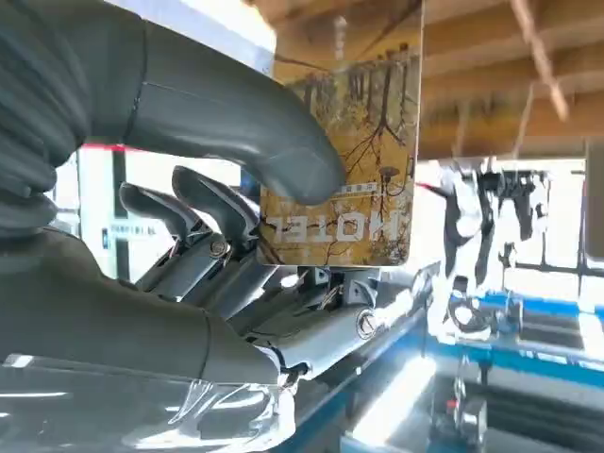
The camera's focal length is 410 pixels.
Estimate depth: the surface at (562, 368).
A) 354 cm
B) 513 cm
A
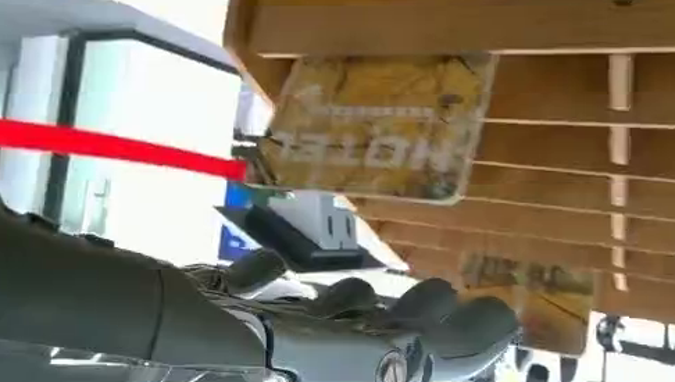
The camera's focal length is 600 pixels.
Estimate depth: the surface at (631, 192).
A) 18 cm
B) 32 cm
A
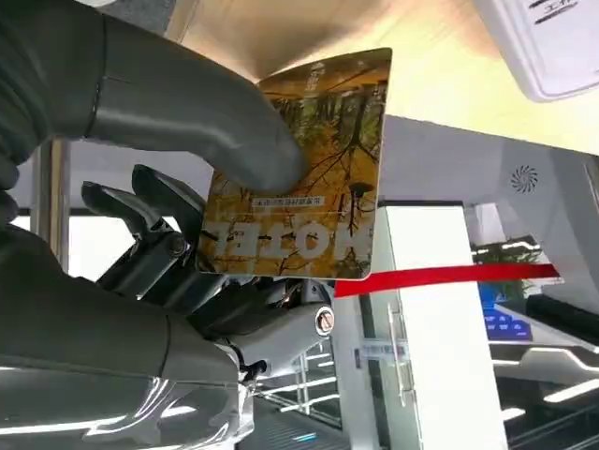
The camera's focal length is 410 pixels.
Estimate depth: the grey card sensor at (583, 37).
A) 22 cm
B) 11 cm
B
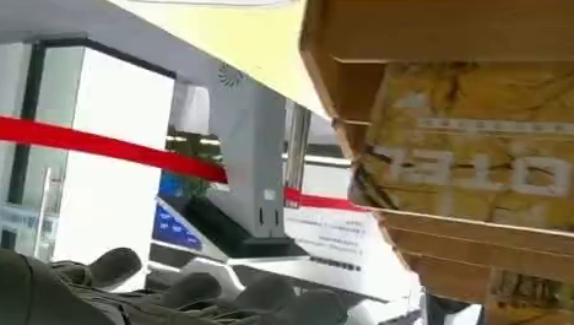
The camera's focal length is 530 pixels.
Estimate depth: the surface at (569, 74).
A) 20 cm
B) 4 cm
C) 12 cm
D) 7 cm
C
